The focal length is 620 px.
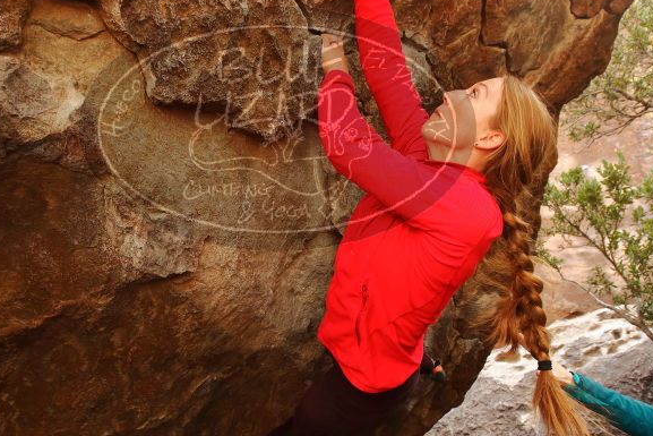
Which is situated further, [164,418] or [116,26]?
[164,418]

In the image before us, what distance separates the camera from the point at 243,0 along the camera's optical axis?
6.94 feet

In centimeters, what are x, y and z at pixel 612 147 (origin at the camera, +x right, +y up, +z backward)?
(679, 165, -1542)

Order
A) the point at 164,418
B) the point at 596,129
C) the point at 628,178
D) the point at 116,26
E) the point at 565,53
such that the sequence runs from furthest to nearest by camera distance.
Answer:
1. the point at 596,129
2. the point at 628,178
3. the point at 565,53
4. the point at 164,418
5. the point at 116,26

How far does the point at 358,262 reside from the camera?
7.53ft

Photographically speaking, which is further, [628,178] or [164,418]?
[628,178]

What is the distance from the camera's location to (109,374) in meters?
2.11

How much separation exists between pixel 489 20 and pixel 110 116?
199cm

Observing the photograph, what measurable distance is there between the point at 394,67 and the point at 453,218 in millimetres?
724

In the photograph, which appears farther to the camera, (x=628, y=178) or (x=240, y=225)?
(x=628, y=178)

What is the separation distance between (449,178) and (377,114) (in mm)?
719

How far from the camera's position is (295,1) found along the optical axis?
228cm

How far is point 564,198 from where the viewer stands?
717cm

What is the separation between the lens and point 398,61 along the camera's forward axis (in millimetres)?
2487

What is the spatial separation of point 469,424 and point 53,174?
4620mm

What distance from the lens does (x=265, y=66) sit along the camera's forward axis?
2.25 metres

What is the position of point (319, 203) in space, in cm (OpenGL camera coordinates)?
(-3, 6, -259)

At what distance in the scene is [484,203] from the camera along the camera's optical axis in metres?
2.20

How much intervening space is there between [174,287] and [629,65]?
7288 millimetres

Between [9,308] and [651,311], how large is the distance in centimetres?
581

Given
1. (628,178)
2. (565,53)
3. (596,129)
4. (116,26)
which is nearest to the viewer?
(116,26)

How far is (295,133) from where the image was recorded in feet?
7.99

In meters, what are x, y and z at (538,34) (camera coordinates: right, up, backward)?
(1.12, 0.97, -3.44)
